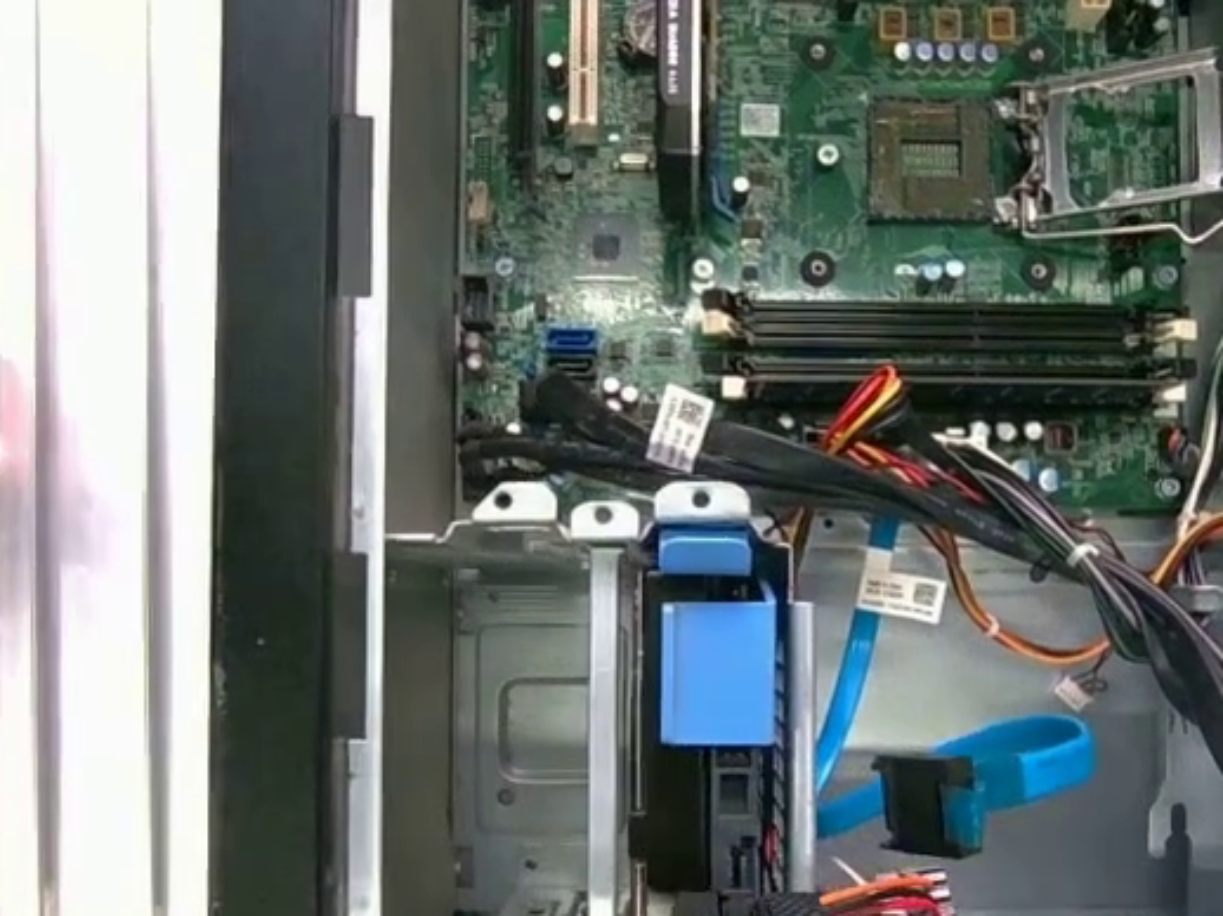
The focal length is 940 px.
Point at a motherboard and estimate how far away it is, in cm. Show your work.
Pixel: (751, 201)
Edge pixels: (463, 256), (1181, 256)
Size in pixels = 1181 − 463 = 718 px
Physical size ≈ 24.1 cm
Depth = focal length × physical size ÷ size in pixels = 940 × 24.1 ÷ 718 = 31.6 cm
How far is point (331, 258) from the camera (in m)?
0.16
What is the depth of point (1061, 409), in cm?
31.1
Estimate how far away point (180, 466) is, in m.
0.33
